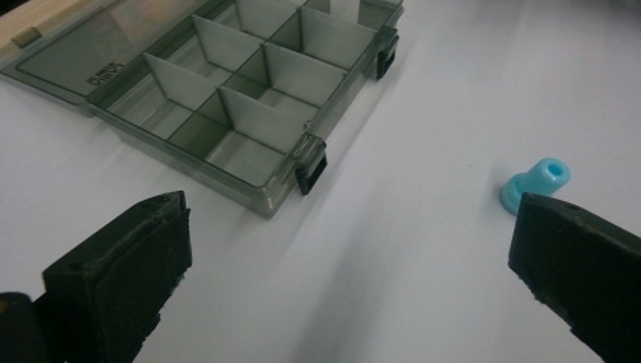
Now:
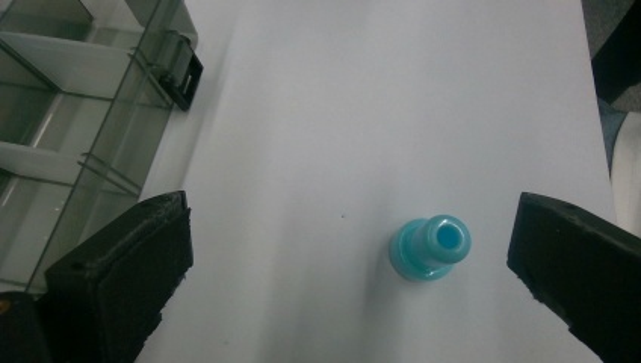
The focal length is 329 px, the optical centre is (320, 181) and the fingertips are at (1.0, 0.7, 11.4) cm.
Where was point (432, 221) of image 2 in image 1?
[542, 161]
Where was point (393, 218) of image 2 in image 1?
[510, 169]
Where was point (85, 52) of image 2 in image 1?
[347, 27]
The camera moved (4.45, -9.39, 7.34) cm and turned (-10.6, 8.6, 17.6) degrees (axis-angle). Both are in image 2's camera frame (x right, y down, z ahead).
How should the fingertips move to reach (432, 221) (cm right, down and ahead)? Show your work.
In image 1: (542, 161)
Lens distortion: small
Without the rotation = (542, 161) rotated by (10.6, -8.6, -17.6) degrees = (461, 46)
Disparity in y = 46 - 221 = -175 px
Pixels from centre = 46 - 181 = -135 px
Depth = (focal length * move down - pixels from centre * move ahead) / disparity = (329 * (-9.39) - (-135) * 7.34) / (-175) = (-3089.31 - (-990.9)) / (-175) = -2098.41 / (-175) = 12.0 cm
Right of the camera = (x - centre x) * depth / focal length = (432 - 320) * 12.0 / 329 = 4.1 cm
Down from the camera = (y - centre y) * depth / focal length = (221 - 181) * 12.0 / 329 = 1.5 cm
Offset = (right, down, depth) - fingertips = (4.1, 1.5, 12.0) - (1.0, 0.7, 11.4) = (3.1, 0.8, 0.6) cm
Is that point where the fingertips would close? maybe
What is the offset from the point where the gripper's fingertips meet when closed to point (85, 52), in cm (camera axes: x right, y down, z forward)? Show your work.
In image 1: (347, 27)
Lens distortion: small
Without the rotation = (347, 27) rotated by (10.6, -8.6, -17.6) degrees = (234, -50)
Disparity in x = 234 - 85 = 149 px
Pixels from centre = 234 - 320 = -86 px
Depth = (focal length * move right - pixels from centre * move ahead) / disparity = (329 * 4.45 - (-86) * 7.34) / 149 = (1464.05 - (-631.24)) / 149 = 2095.29 / 149 = 14.1 cm
Right of the camera ≈ -10.2 cm
Down from the camera ≈ -5.6 cm
Offset = (right, down, depth) - fingertips = (-10.2, -5.6, 14.1) - (1.0, 0.7, 11.4) = (-11.2, -6.3, 2.7) cm
Is that point where the fingertips would close? no
